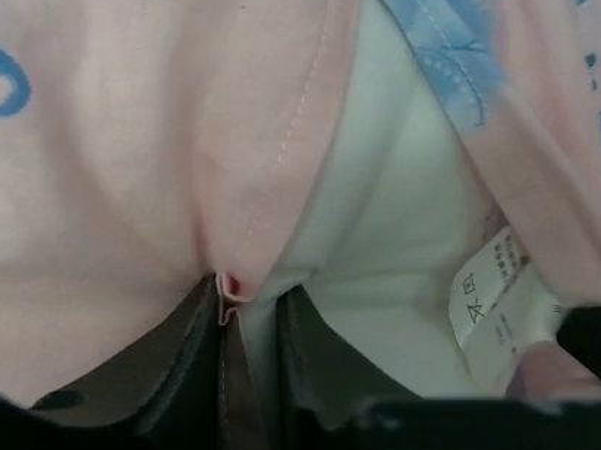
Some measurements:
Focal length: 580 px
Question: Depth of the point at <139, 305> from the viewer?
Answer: 15.0 cm

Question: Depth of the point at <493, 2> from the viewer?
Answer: 16.1 cm

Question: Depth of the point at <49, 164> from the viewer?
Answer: 15.2 cm

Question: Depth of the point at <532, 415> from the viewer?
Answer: 3.3 cm

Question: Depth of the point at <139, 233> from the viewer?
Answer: 14.8 cm

